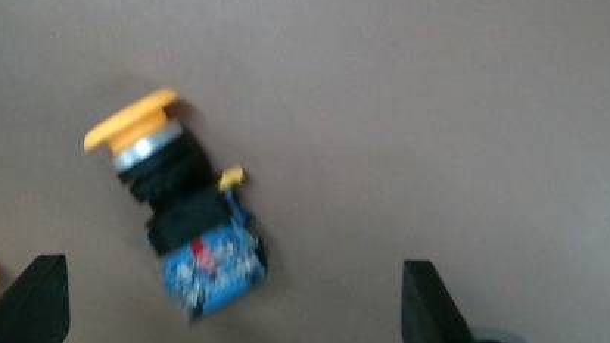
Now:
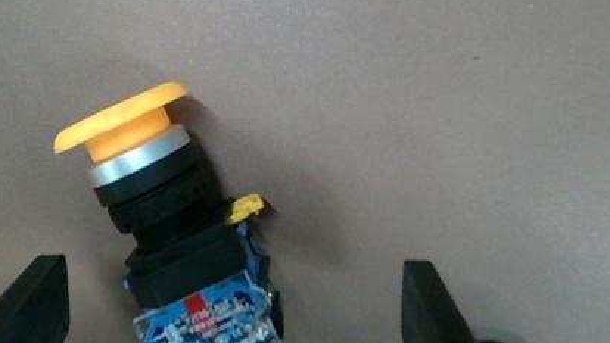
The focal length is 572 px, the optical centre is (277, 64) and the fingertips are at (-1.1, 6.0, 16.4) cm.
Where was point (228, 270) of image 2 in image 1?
[220, 220]
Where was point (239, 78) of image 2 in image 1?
[216, 81]
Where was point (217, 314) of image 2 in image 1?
[214, 252]
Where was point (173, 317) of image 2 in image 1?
[183, 256]
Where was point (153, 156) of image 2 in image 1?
[157, 144]
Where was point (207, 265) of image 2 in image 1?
[203, 220]
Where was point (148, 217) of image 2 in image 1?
[157, 190]
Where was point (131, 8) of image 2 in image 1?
[130, 36]
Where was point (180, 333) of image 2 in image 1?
[189, 268]
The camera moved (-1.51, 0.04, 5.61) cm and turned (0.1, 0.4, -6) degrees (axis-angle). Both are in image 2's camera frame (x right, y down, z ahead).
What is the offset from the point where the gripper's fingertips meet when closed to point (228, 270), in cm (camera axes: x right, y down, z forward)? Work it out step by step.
In image 1: (220, 220)
Lens distortion: small
With the camera's turn undone = (220, 220) rotated by (-0.1, -0.4, 6) degrees = (200, 214)
Disparity in y = 214 - 270 = -56 px
Pixels from centre = 214 - 64 = 150 px
Depth = (focal length * move down - pixels from centre * move ahead) / disparity = (572 * 0.04 - 150 * 5.61) / (-56) = (22.88 - 841.5) / (-56) = -818.62 / (-56) = 14.6 cm
Right of the camera = (x - centre x) * depth / focal length = (228 - 277) * 14.6 / 572 = -1.3 cm
Down from the camera = (y - centre y) * depth / focal length = (270 - 64) * 14.6 / 572 = 5.3 cm
From the fingertips = (right, down, depth) - fingertips = (-1.3, 5.3, 14.6) - (-1.1, 6.0, 16.4) = (-0.2, -0.7, -1.8) cm
Between the fingers? yes
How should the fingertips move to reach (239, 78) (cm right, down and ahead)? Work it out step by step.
In image 1: (216, 81)
Lens distortion: small
With the camera's turn undone = (216, 81) rotated by (-0.1, -0.4, 6) degrees = (210, 75)
Disparity in x = 210 - 239 = -29 px
Pixels from centre = 210 - 277 = -67 px
Depth = (focal length * move right - pixels from centre * move ahead) / disparity = (572 * (-1.51) - (-67) * 5.61) / (-29) = (-863.72 - (-375.87)) / (-29) = -487.85 / (-29) = 16.8 cm
Right of the camera = (x - centre x) * depth / focal length = (239 - 277) * 16.8 / 572 = -1.1 cm
Down from the camera = (y - centre y) * depth / focal length = (78 - 64) * 16.8 / 572 = 0.4 cm
From the fingertips = (right, down, depth) - fingertips = (-1.1, 0.4, 16.8) - (-1.1, 6.0, 16.4) = (0.0, -5.6, 0.4) cm
Between the fingers? no
